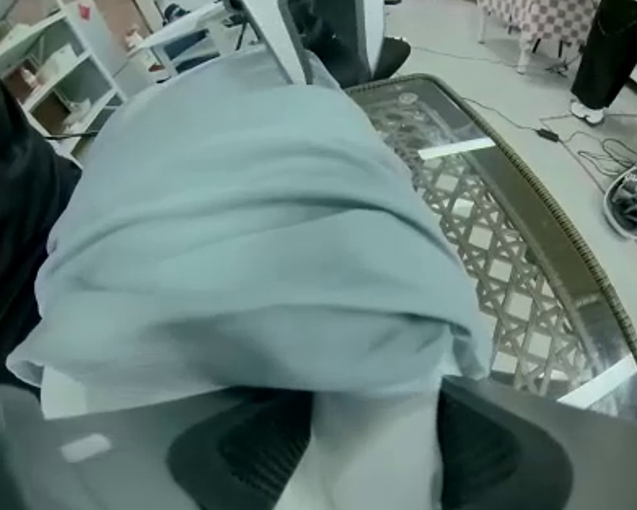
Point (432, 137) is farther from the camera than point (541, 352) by 15 cm.
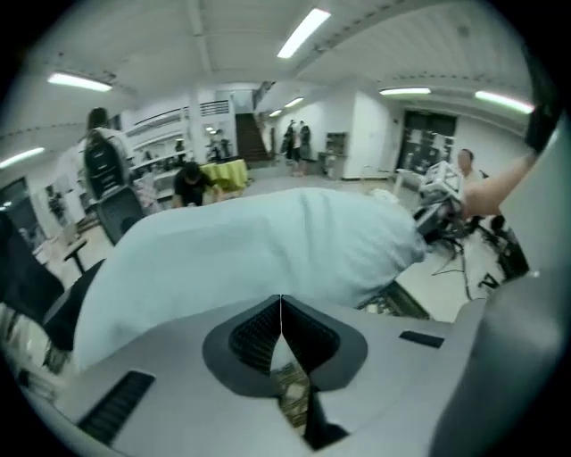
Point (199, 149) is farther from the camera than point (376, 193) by 137 cm.
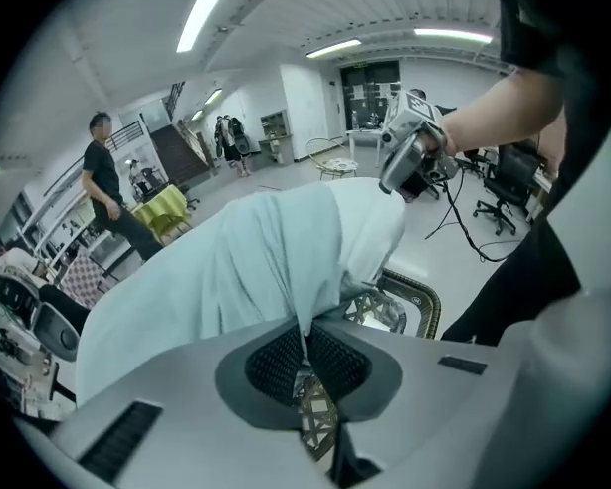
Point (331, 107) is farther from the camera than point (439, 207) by 204 cm.
